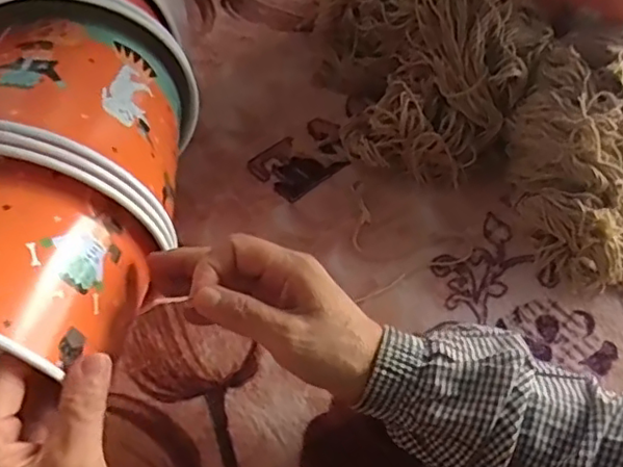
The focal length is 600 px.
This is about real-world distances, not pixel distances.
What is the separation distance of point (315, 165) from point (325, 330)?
0.234 meters

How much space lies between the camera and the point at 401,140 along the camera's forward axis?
0.489 m

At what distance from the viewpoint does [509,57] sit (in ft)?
1.512

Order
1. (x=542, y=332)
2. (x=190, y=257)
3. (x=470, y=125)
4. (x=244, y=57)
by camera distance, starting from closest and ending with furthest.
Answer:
(x=190, y=257)
(x=542, y=332)
(x=470, y=125)
(x=244, y=57)

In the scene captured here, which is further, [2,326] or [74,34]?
[74,34]

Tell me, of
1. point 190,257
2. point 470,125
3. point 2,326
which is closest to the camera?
point 2,326

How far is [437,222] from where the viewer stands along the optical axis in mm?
474

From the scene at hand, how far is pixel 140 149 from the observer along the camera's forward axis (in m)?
0.387

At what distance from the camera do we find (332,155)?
52.6 centimetres

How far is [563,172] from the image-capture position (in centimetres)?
43.5

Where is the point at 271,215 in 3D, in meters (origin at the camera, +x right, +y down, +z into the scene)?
(-0.030, -0.012, 0.495)

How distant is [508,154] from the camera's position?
1.581 ft

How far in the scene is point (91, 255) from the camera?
0.340 meters

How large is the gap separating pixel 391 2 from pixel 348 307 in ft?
0.977

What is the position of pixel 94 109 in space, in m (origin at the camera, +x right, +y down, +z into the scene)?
(-0.121, -0.068, 0.372)

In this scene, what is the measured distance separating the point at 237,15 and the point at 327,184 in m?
0.245

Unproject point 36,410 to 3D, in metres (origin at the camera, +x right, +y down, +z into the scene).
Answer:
(-0.140, 0.092, 0.320)

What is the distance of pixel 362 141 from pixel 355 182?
33 mm

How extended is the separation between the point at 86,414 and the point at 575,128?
0.365m

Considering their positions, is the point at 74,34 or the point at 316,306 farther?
the point at 74,34

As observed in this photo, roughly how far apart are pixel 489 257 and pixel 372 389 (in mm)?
179

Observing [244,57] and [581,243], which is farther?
[244,57]

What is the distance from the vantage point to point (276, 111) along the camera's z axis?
1.855ft
